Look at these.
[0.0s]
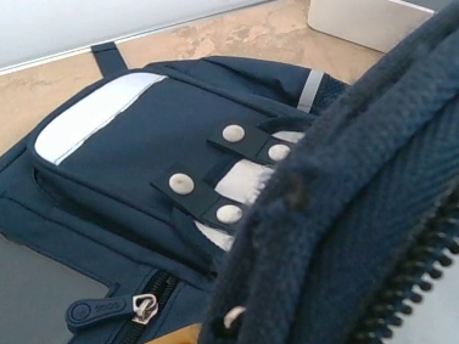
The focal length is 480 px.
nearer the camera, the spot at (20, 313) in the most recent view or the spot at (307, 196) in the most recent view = The spot at (307, 196) in the most recent view
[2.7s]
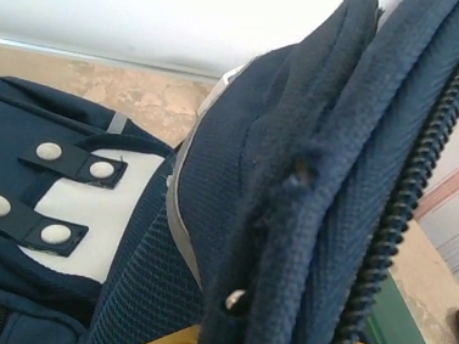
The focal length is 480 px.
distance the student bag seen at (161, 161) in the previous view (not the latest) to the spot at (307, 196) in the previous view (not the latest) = 9.8 in
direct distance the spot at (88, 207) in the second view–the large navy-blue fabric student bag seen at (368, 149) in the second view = 9.9 in
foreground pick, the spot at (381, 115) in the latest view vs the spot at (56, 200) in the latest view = The spot at (381, 115) in the latest view
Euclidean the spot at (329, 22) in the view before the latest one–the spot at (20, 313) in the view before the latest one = 17.2 in
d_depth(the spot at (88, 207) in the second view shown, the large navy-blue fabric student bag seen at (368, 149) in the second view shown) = 9.0 in
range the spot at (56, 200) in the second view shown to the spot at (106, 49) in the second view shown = 14.9 in
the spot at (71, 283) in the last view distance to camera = 9.8 in
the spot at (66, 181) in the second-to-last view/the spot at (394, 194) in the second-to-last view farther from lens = The spot at (66, 181) in the second-to-last view
